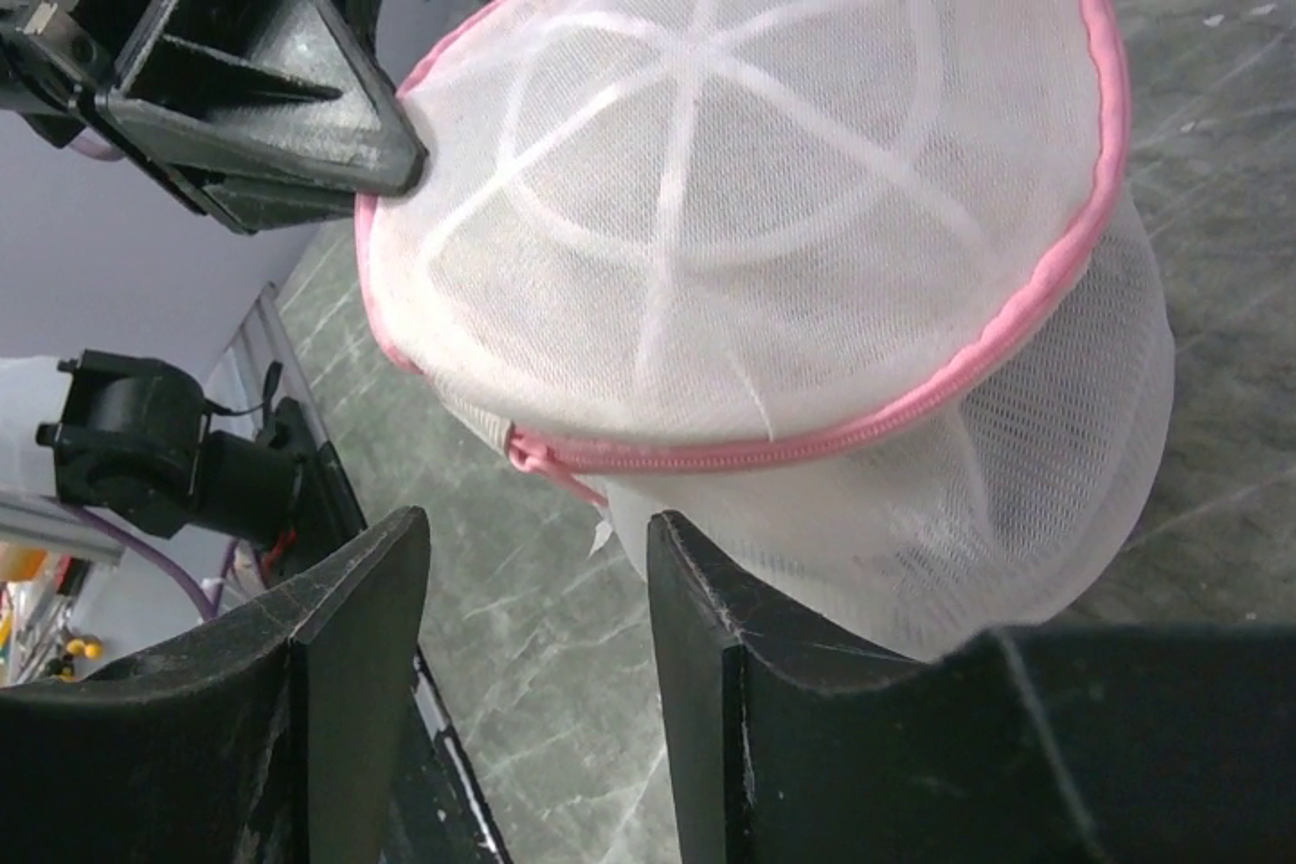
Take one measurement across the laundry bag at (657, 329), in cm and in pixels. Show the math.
Actual size ≈ 17.3 cm
Opposite edges: (373, 329), (1167, 329)
Apparent size = 1167 − 373 = 794 px
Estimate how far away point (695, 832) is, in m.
0.095
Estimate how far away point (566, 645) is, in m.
0.315
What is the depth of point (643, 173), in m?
0.146
